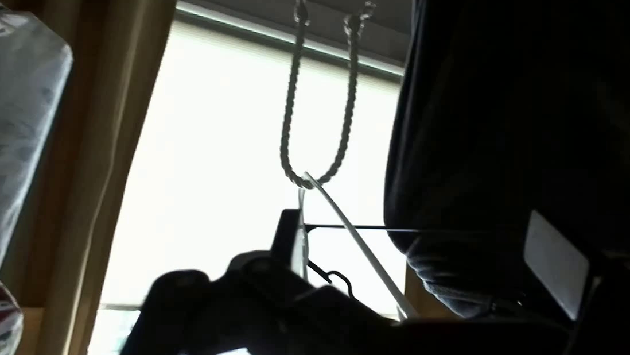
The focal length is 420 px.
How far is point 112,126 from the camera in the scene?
103.4 centimetres

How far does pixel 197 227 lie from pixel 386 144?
28.14 inches

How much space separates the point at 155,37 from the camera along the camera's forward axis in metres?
1.18

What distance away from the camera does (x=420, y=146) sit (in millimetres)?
581

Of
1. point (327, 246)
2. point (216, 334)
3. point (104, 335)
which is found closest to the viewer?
point (216, 334)

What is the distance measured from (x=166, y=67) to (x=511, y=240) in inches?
42.61

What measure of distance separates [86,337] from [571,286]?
3.741 ft

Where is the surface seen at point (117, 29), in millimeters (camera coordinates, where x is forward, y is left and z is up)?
(1054, 484, 364)

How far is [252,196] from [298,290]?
1220 mm

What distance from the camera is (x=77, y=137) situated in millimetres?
1029

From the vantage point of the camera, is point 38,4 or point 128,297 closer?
point 38,4

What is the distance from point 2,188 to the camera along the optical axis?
1.144 feet

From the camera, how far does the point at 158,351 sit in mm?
85

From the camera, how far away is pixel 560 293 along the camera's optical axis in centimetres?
13.3

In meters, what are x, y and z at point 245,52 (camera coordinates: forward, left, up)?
(1.342, 0.218, 0.396)

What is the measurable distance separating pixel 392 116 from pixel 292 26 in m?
0.47

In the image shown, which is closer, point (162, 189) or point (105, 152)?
point (105, 152)

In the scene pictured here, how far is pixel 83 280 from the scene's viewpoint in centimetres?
102.3

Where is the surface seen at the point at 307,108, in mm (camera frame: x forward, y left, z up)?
(1414, 23, 233)

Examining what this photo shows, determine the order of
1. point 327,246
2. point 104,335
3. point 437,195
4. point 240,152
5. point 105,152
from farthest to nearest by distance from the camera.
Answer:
point 327,246
point 240,152
point 104,335
point 105,152
point 437,195

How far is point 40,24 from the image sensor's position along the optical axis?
14.36 inches

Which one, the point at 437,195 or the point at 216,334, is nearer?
the point at 216,334

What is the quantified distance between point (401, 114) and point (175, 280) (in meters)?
0.55
